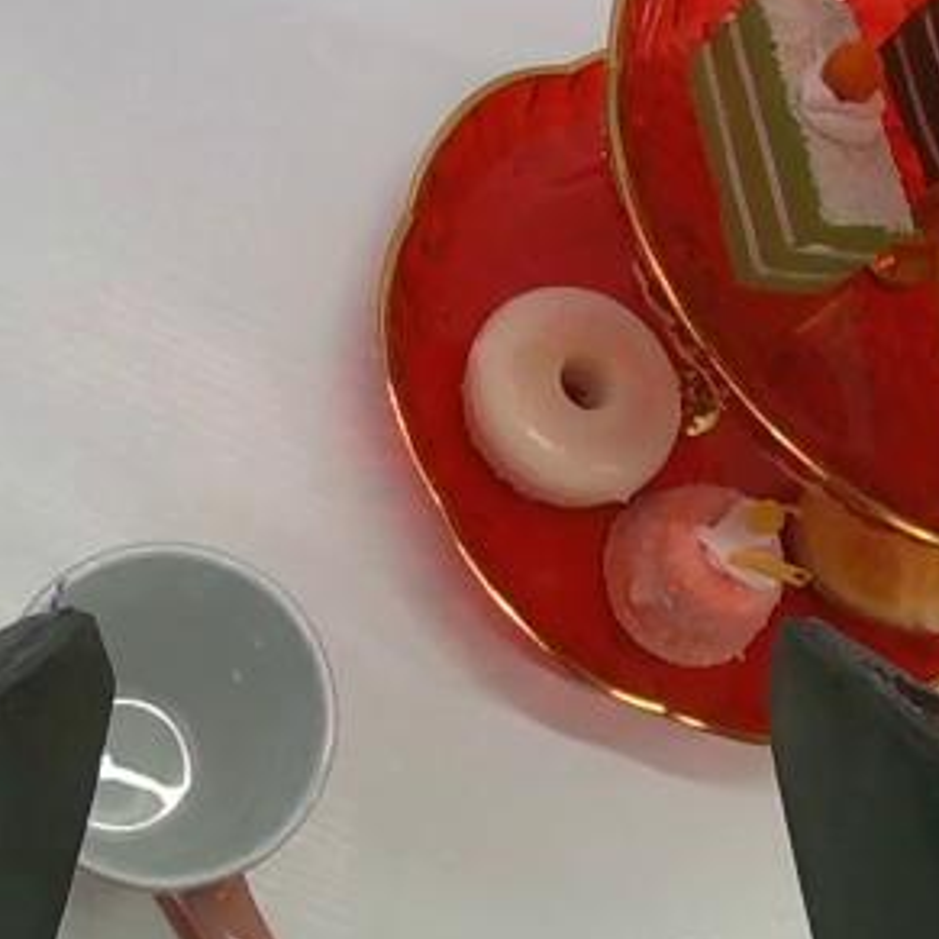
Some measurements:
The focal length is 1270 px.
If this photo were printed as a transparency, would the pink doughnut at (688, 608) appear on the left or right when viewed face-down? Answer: left
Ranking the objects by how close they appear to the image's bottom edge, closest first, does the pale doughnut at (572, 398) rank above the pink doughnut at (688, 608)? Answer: no
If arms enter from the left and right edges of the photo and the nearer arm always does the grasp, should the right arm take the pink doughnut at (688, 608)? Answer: yes
